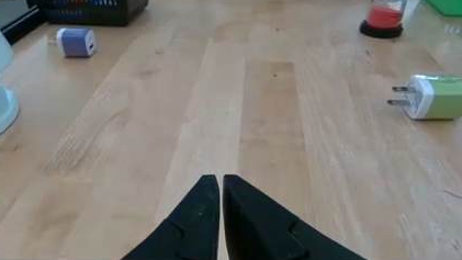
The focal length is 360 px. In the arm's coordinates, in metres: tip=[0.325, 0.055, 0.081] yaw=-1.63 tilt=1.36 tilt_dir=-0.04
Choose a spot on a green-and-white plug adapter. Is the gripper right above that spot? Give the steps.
Green-and-white plug adapter: at (438, 93)
Going straight down, the gripper lands: below the image
Gap right in the image ≈ 0.168 m
Gap up in the image ≈ 0.143 m
Image right, in the arm's axes = (cos(yaw), sin(yaw)) = (cos(-1.63), sin(-1.63)) = (-0.059, -0.998)
Image up, in the arm's axes = (-sin(yaw), cos(yaw)) = (0.998, -0.059)
Move = gap right * image right + gap up * image up = 0.168 * (-0.059, -0.998) + 0.143 * (0.998, -0.059) = (0.133, -0.176) m
Goal = tip + move = (0.325, 0.055) + (0.133, -0.176) = (0.458, -0.121) m
Length of the move = sqrt(0.133^2 + (-0.176)^2) = 0.221 m
Lined up (within 0.02 m)? 0.221 >= 0.02, so no
